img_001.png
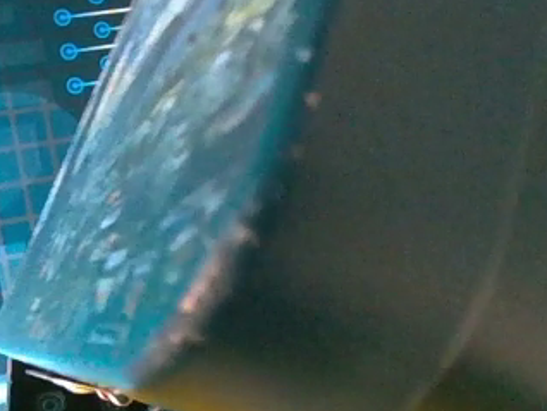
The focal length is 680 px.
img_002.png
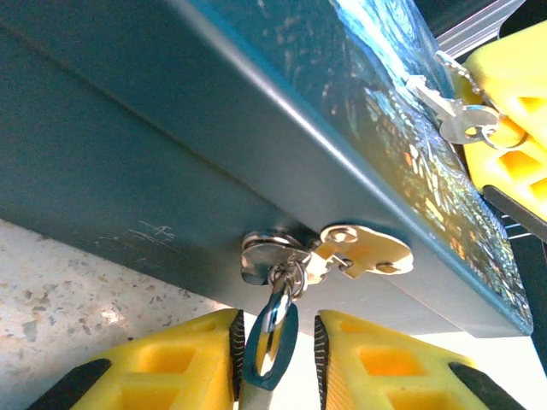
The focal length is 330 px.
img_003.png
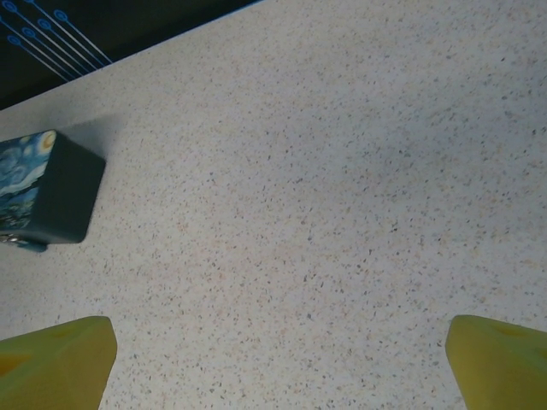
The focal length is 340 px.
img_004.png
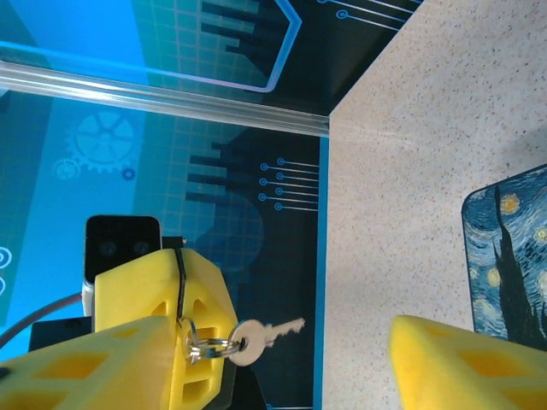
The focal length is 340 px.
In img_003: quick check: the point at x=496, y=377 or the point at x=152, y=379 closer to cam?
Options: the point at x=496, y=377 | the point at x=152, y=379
the point at x=496, y=377

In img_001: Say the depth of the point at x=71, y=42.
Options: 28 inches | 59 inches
28 inches

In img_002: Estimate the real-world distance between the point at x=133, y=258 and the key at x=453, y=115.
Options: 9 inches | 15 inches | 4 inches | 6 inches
4 inches

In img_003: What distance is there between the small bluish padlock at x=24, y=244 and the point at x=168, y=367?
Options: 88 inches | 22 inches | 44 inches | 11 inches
11 inches

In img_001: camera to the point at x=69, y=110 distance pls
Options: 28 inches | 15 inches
28 inches

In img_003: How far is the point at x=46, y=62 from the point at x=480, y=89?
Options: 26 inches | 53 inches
26 inches

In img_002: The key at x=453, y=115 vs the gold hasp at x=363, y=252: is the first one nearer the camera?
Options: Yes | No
No

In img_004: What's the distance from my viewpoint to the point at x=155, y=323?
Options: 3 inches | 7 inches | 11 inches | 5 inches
3 inches

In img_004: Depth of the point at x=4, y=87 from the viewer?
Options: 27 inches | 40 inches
27 inches

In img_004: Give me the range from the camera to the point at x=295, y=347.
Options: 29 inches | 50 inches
29 inches

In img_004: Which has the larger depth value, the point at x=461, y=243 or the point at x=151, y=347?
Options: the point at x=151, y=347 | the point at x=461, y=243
the point at x=461, y=243

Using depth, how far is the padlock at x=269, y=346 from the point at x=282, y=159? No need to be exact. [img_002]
2 inches

